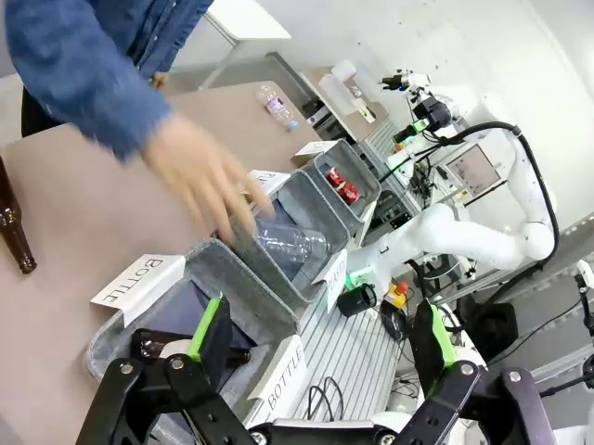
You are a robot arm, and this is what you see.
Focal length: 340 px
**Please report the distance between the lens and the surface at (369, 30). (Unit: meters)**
Estimated at 3.137 m.

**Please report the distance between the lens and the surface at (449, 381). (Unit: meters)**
Estimated at 0.086 m.

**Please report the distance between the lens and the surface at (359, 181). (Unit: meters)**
Estimated at 1.123 m.

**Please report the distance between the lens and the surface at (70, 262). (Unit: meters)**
Estimated at 0.428 m.

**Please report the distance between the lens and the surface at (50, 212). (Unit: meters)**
Estimated at 0.434 m.

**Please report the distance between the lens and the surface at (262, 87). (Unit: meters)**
Estimated at 1.032 m.

